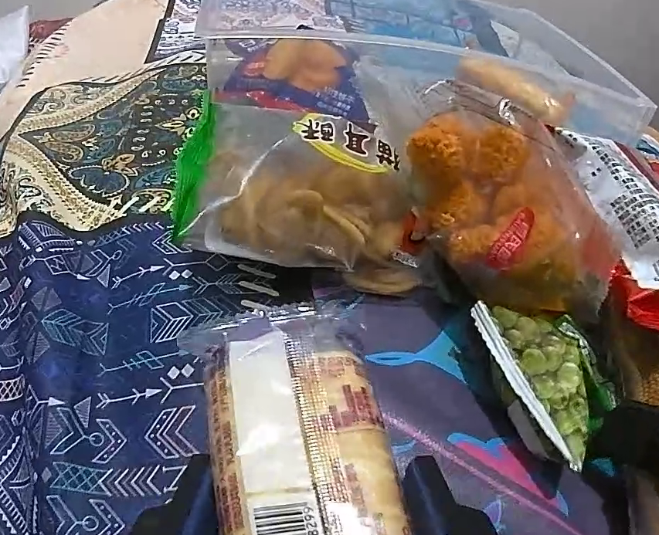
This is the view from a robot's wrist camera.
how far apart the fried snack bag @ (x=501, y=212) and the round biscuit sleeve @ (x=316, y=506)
10 centimetres or so.
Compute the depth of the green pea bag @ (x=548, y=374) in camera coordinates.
The green pea bag @ (x=548, y=374) sits about 12 centimetres away.
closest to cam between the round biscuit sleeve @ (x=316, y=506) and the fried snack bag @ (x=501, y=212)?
The round biscuit sleeve, it seems.
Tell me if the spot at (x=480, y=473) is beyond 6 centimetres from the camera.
Yep
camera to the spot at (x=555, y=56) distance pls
It's roughly 30 centimetres from the lens.
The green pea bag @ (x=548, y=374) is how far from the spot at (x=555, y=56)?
My estimate is 28 centimetres.
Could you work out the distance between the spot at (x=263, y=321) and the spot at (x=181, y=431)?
I'd say 4 centimetres.
